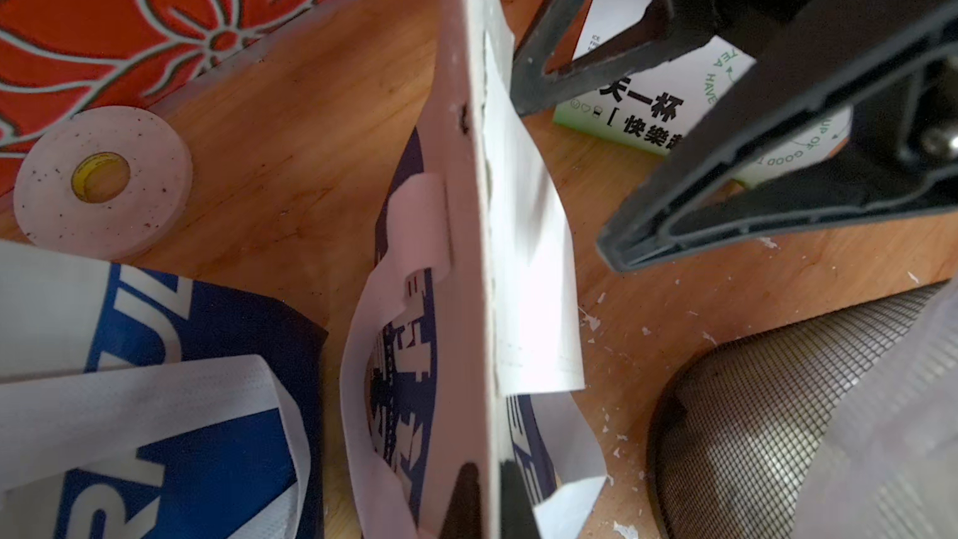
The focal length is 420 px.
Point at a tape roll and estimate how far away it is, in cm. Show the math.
Location: (107, 137)
Edges: (21, 166), (187, 196)
Size in pixels = sqrt((187 - 21)^2 + (196 - 166)^2) = 169 px
True size ≈ 12.6 cm
Distance = focal length * true size / size in pixels = 420 * 12.6 / 169 = 31.3 cm
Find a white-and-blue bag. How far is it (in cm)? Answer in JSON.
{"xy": [99, 400], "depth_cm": 12.9}
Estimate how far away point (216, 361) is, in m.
0.17
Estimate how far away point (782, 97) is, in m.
0.07
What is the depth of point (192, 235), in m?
0.33
